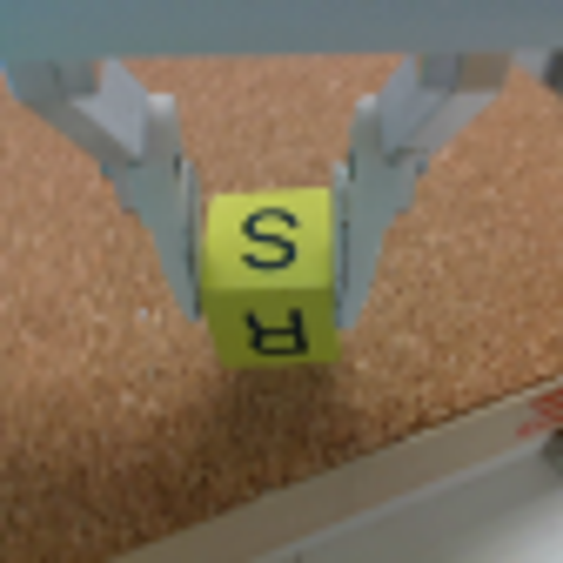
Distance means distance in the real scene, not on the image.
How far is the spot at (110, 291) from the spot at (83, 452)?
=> Approximately 2.5 in.
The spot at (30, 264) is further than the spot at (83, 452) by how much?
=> Approximately 2.1 in.
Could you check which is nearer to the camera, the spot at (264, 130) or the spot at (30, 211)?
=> The spot at (30, 211).
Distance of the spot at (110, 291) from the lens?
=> Approximately 9.8 in.
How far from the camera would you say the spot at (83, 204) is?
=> Approximately 11.1 in.
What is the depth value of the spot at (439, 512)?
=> Approximately 11.8 in.
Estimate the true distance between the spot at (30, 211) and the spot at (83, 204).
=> Approximately 0.8 in.
